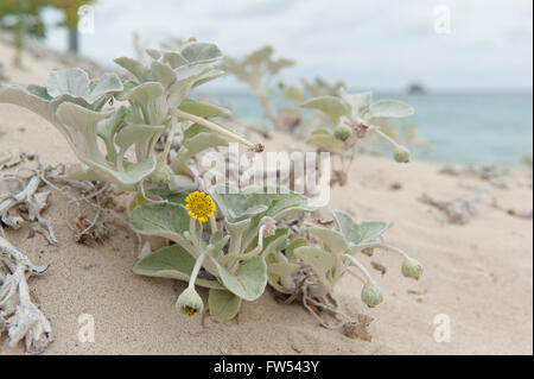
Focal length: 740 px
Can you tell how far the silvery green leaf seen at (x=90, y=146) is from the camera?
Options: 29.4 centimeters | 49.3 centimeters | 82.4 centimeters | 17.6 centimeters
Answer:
49.3 centimeters
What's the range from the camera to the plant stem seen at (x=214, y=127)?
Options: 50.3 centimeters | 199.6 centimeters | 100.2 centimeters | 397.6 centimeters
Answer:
50.3 centimeters
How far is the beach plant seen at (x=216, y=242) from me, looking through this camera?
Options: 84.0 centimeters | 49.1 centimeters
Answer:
49.1 centimeters
